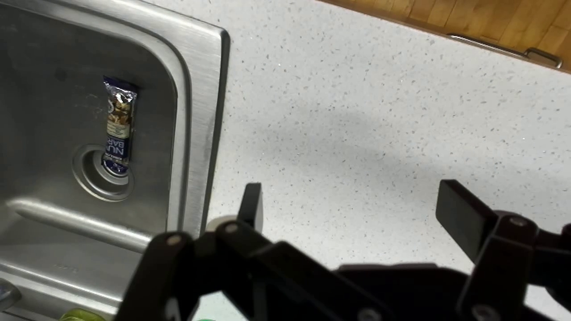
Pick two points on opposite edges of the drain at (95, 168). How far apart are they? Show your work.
Actual size ≈ 11.3 cm
Edges: (76, 151), (126, 197)
Size in pixels = √((126 − 76)² + (197 − 151)²) = 68 px
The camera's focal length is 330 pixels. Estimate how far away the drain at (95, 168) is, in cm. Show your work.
Depth = focal length × actual size ÷ size in pixels = 330 × 11.3 ÷ 68 = 54.8 cm
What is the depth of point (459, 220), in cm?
13.9
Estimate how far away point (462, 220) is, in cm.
13.8
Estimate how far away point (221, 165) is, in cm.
36.0
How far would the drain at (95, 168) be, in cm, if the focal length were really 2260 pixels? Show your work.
Depth = focal length × actual size ÷ size in pixels = 2260 × 11.3 ÷ 68 = 375.6 cm
